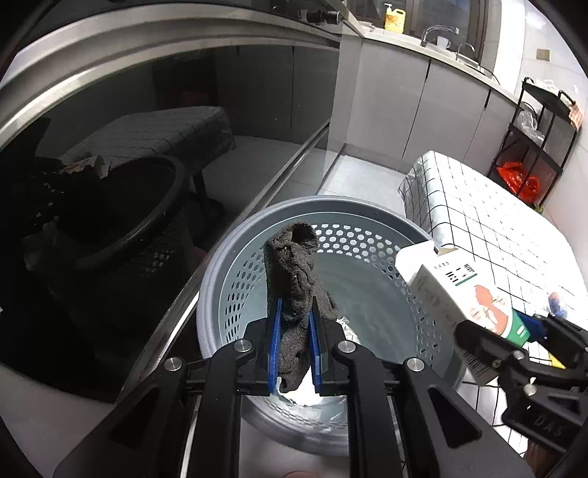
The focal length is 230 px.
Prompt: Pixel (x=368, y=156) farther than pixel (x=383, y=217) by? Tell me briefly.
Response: With pixel (x=383, y=217) set to zero depth, pixel (x=368, y=156) sits at 37.6 inches.

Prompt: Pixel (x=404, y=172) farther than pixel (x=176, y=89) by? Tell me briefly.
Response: With pixel (x=176, y=89) set to zero depth, pixel (x=404, y=172) sits at 41.1 inches.

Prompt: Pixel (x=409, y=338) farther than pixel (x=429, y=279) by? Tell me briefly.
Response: With pixel (x=429, y=279) set to zero depth, pixel (x=409, y=338) sits at 4.8 inches.

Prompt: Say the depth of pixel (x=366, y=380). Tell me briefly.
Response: Along the camera's viewing axis, pixel (x=366, y=380) is 2.4 inches out.

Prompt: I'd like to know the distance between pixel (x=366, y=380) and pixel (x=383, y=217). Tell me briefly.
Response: The distance separating pixel (x=366, y=380) and pixel (x=383, y=217) is roughly 9.0 inches.

